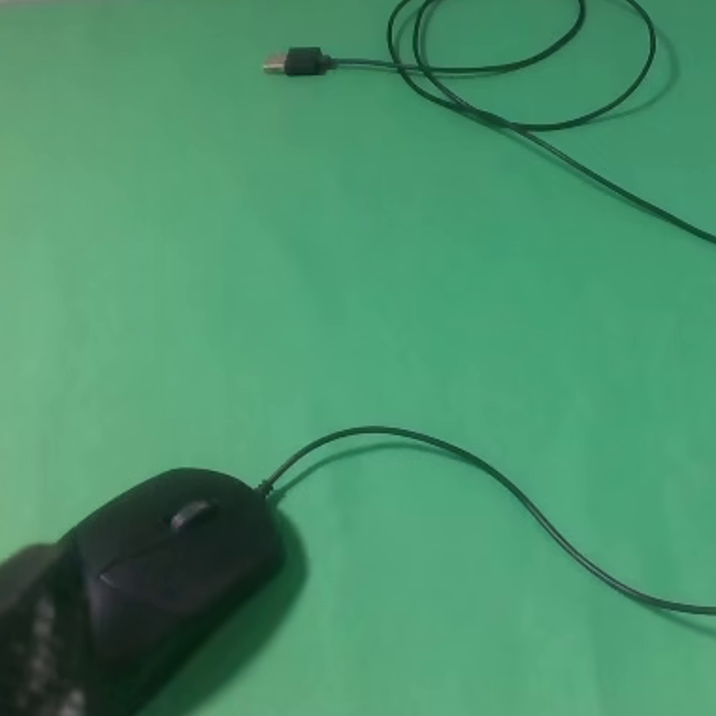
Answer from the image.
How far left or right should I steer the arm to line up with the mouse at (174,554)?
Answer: My estimate is 10.8 centimetres to the left.
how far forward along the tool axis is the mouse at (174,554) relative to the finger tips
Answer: 22.3 centimetres in the pointing direction.
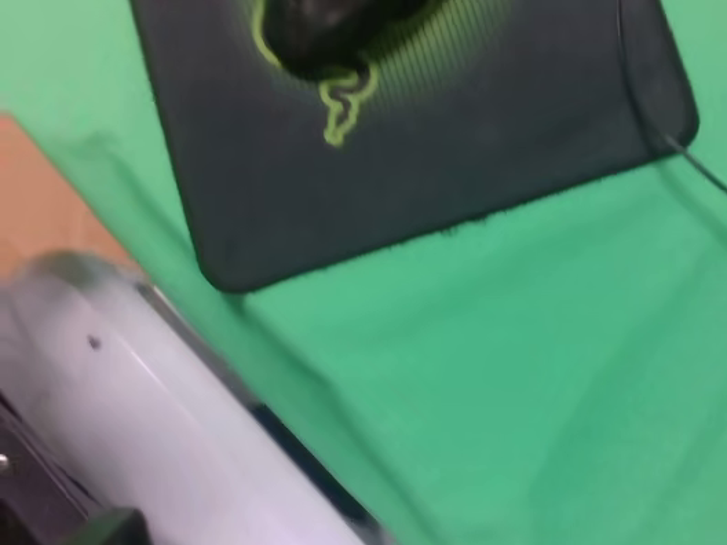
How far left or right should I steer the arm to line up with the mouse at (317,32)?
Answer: My estimate is 6.0 centimetres to the left.
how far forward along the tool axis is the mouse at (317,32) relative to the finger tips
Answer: 31.5 centimetres in the pointing direction.
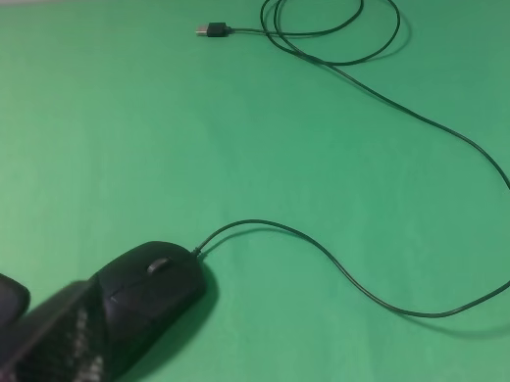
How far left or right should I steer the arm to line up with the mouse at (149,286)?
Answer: My estimate is 10.8 centimetres to the left.
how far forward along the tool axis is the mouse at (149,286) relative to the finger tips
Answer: 22.2 centimetres in the pointing direction.
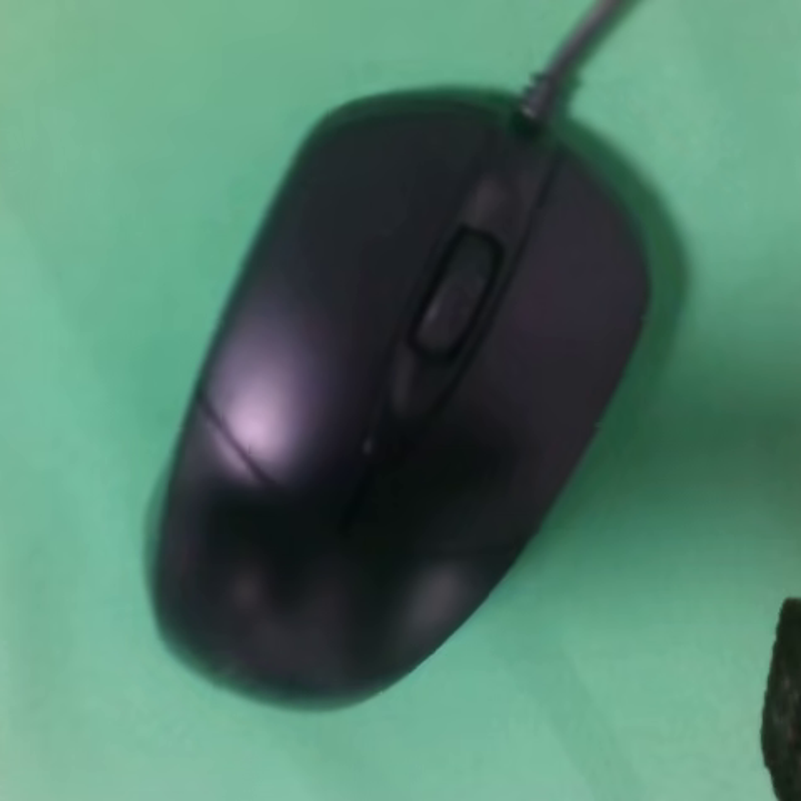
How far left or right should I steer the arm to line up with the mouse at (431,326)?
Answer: My estimate is 1.1 centimetres to the right.
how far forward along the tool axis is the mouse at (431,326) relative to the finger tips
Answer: 3.9 centimetres in the pointing direction.
